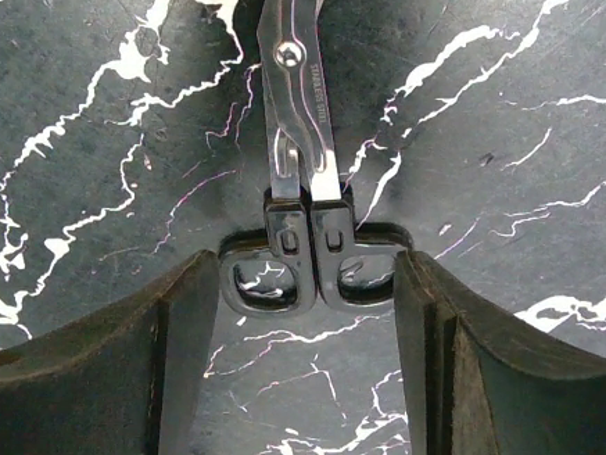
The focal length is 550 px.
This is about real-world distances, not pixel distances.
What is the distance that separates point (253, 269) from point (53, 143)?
69 millimetres

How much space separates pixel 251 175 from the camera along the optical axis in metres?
0.154

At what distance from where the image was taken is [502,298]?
7.20 inches

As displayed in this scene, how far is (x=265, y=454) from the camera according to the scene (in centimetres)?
24.9

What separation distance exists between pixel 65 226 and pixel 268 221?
6.2cm

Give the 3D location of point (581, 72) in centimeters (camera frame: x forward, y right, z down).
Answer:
(13.1, 7.0, -3.9)

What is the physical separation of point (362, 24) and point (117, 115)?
0.068 m

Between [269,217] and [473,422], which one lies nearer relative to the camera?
[473,422]

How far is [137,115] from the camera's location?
0.143m

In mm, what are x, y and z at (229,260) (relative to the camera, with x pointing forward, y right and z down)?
(171, -22, 10)

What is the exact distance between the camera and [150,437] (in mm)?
92

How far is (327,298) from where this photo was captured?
0.593 ft

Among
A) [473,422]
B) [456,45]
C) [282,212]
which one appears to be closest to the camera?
[473,422]

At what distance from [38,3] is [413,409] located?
0.409 feet

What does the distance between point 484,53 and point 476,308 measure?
67mm

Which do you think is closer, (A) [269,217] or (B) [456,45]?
(B) [456,45]

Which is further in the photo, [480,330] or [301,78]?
[301,78]

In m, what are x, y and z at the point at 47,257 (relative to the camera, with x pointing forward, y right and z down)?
(0.177, -0.080, 0.009)

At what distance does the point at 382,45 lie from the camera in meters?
0.129

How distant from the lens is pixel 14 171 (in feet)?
0.512

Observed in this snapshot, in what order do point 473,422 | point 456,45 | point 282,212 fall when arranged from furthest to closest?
1. point 282,212
2. point 456,45
3. point 473,422

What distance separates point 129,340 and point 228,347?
0.396 feet

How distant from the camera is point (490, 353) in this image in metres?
0.073
